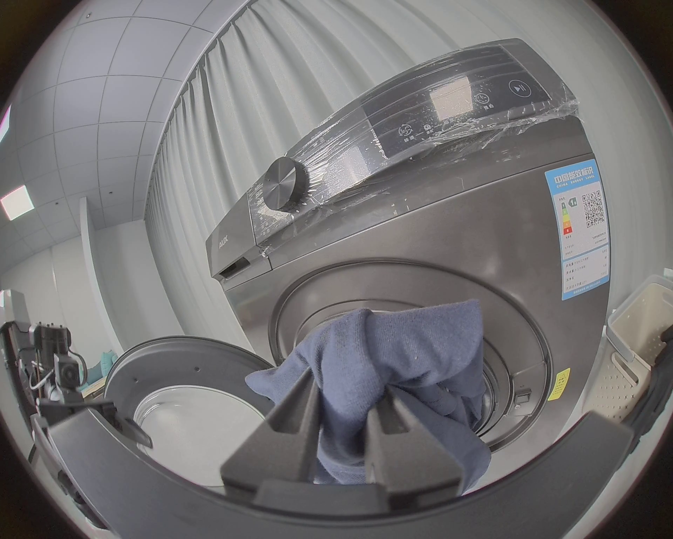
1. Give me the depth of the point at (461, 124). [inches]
3.7 in
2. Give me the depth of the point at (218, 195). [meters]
1.025 m
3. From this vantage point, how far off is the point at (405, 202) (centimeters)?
14.0 cm
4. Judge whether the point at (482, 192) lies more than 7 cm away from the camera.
Yes
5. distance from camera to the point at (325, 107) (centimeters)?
61.8 cm
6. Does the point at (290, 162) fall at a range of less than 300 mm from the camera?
Yes
